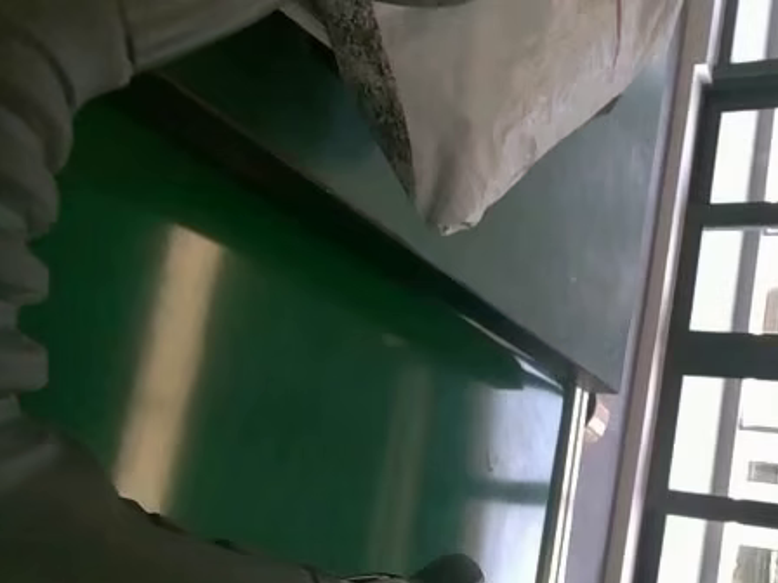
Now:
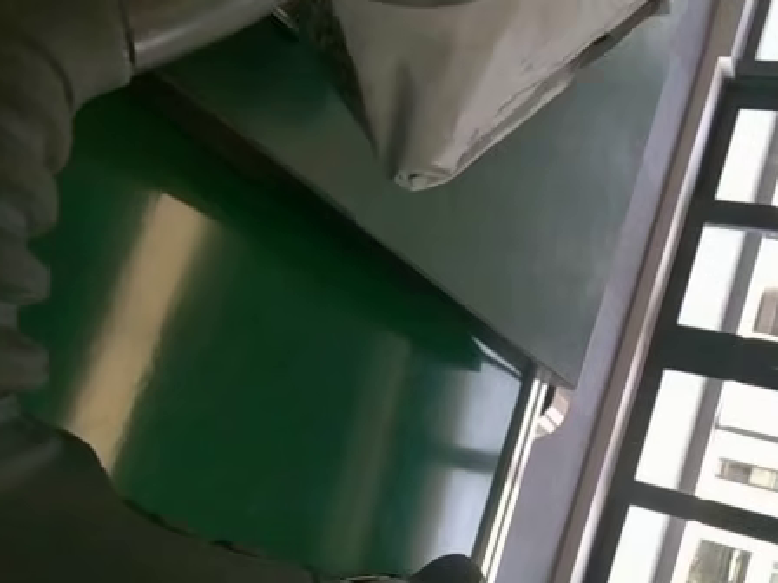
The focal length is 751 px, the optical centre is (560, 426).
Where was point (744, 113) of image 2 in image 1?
[726, 116]
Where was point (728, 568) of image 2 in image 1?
[768, 570]
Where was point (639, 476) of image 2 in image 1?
[672, 485]
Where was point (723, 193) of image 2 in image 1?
[717, 196]
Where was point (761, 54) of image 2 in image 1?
[735, 57]
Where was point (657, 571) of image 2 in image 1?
[701, 581]
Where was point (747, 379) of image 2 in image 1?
[765, 375]
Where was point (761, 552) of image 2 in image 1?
out of view
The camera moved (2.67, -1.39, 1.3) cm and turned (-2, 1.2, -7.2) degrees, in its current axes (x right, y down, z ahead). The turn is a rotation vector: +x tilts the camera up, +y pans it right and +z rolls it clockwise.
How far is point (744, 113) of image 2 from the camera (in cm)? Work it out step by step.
In image 1: (726, 116)
Lens distortion: small
Without the rotation = (726, 116) rotated by (2, -1.2, 7.2) degrees = (751, 109)
Disparity in x = 751 - 744 = 7 px, too small to triangulate
Estimated depth ≈ 306.9 cm
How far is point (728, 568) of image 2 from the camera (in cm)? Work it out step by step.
In image 1: (768, 570)
Lens distortion: small
Without the rotation = (768, 570) rotated by (2, -1.2, 7.2) degrees = (732, 566)
Disparity in x = 732 - 728 = 4 px, too small to triangulate
Estimated depth ≈ 254.9 cm
